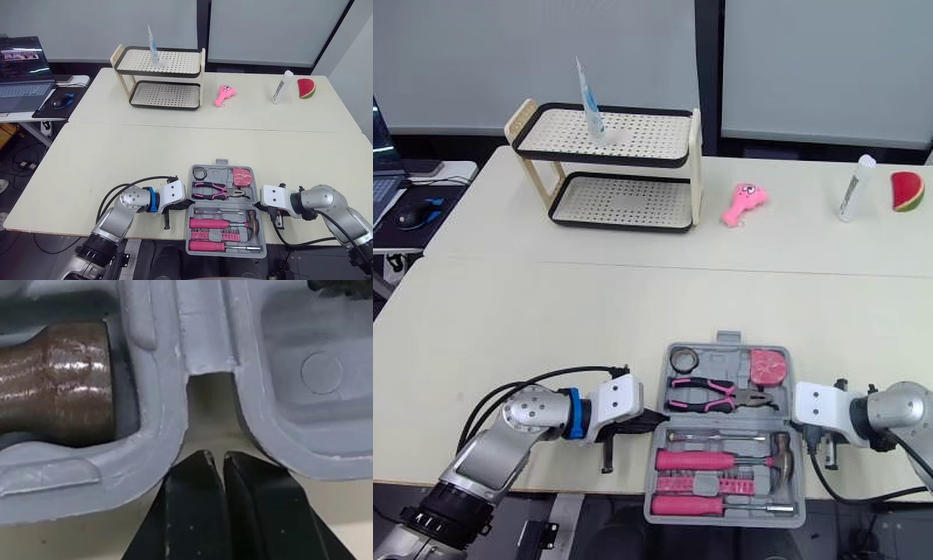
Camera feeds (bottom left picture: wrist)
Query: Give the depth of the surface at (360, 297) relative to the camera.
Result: 10.2 cm.
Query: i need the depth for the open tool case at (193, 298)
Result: 8.5 cm.
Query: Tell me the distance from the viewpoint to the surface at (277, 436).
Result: 8.2 cm.
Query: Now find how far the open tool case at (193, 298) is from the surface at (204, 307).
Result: 0.2 cm.
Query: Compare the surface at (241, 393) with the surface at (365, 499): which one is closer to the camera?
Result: The surface at (241, 393).
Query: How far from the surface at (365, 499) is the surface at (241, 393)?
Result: 4.0 cm.
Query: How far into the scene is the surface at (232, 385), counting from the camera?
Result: 8.6 cm.
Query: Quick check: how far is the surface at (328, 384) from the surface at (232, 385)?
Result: 2.6 cm.
